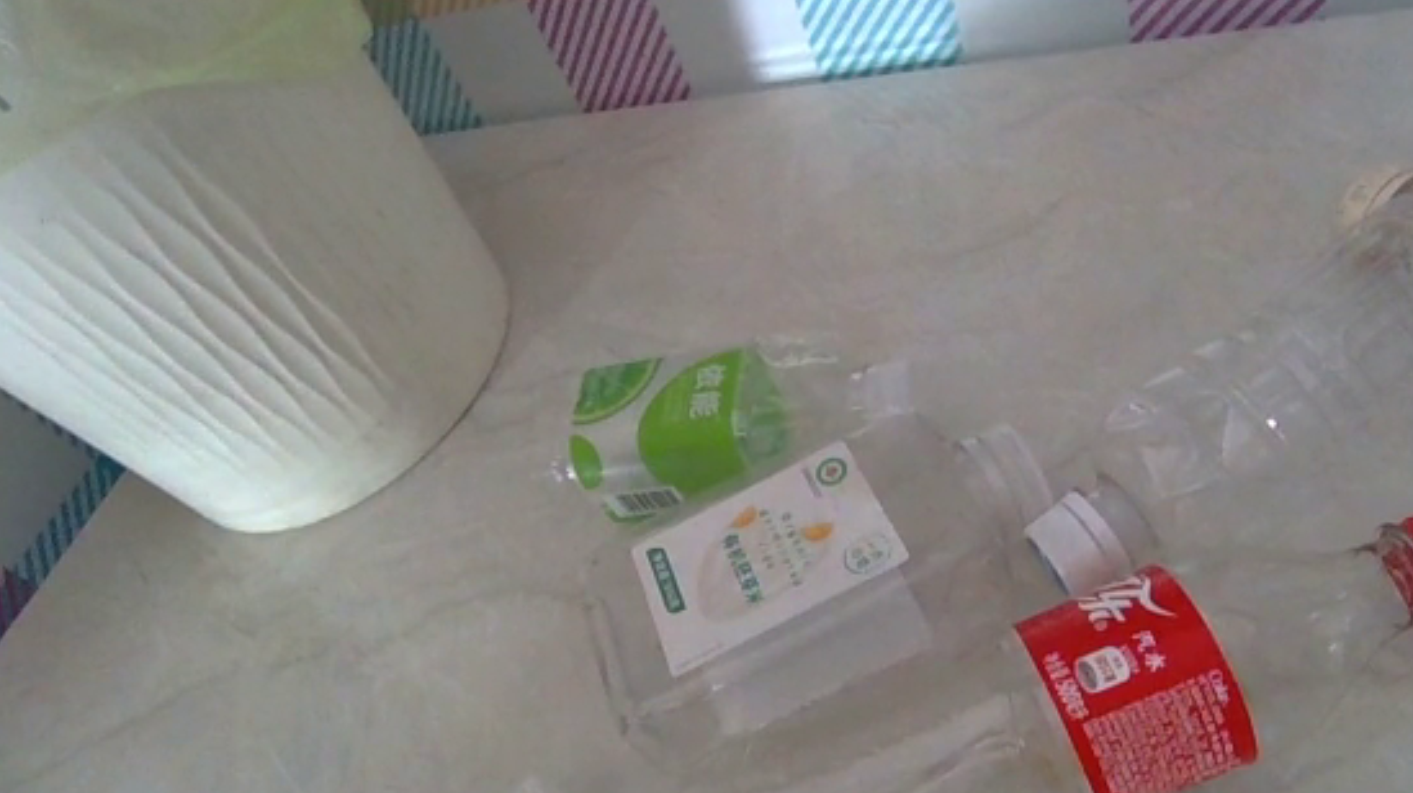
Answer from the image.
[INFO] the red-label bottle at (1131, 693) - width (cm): 4.6
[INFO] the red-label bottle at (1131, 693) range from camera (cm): 26.7
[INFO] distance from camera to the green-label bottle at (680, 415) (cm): 39.2
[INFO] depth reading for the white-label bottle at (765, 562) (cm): 34.5
